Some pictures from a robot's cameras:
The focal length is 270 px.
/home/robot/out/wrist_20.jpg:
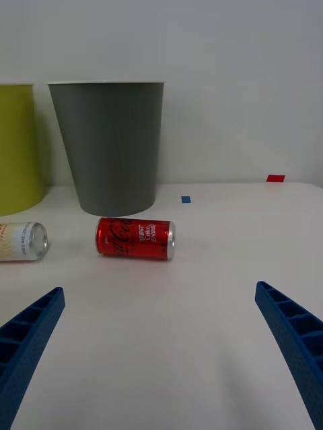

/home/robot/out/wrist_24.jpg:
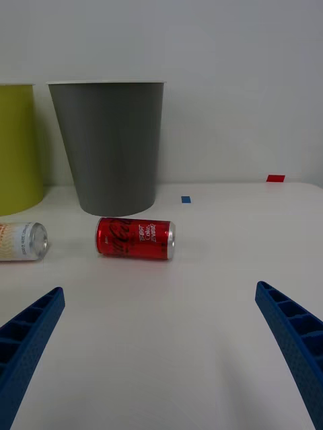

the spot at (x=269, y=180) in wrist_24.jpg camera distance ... 67.9 centimetres
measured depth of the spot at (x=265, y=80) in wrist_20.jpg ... 56.5 centimetres
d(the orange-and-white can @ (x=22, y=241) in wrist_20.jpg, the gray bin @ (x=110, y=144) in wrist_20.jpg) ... 20.1 centimetres
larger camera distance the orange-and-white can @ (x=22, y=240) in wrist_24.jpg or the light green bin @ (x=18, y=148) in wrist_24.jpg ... The light green bin
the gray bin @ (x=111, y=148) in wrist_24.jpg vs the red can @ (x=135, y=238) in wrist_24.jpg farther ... The gray bin
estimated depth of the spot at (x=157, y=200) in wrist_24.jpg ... 57.1 centimetres
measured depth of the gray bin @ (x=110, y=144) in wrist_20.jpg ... 43.2 centimetres
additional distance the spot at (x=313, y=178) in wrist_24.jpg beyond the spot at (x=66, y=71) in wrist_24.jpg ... 13.1 centimetres
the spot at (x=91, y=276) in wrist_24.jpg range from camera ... 34.2 centimetres
